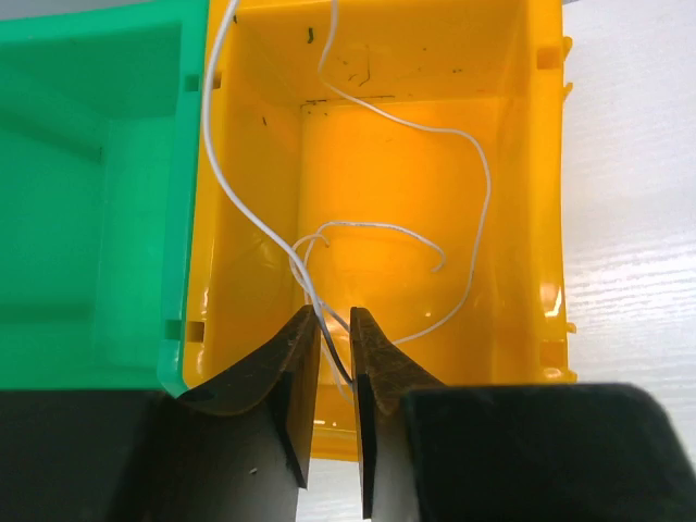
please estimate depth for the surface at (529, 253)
12.7 centimetres.
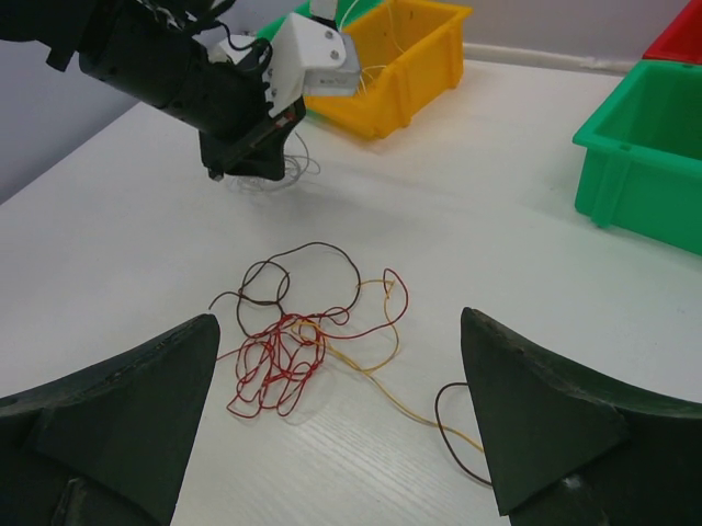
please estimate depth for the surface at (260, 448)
30.3 centimetres.
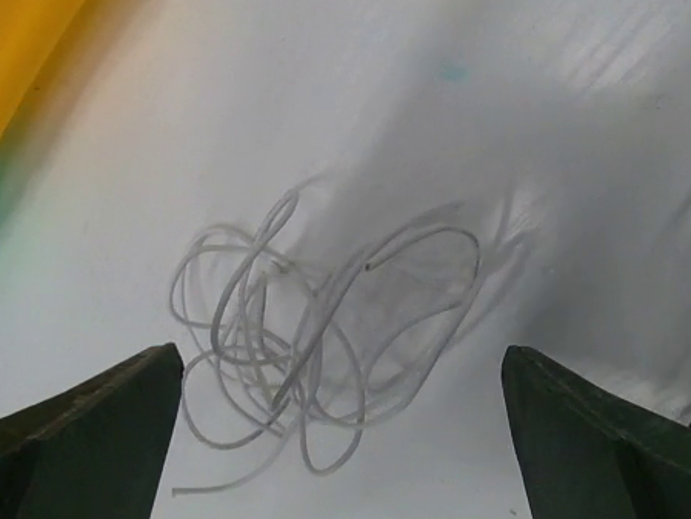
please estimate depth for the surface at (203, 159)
17.8 centimetres.
